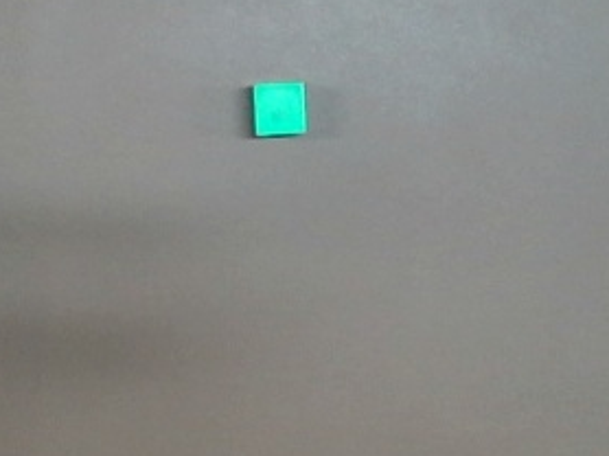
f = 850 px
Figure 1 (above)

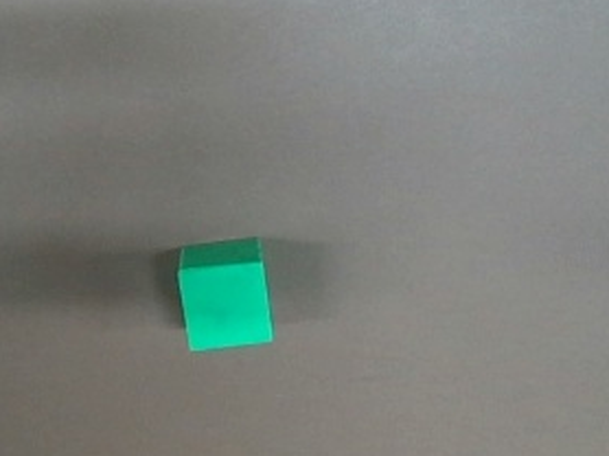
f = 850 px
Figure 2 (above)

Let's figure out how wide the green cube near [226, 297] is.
Around 37 mm, I'd say.
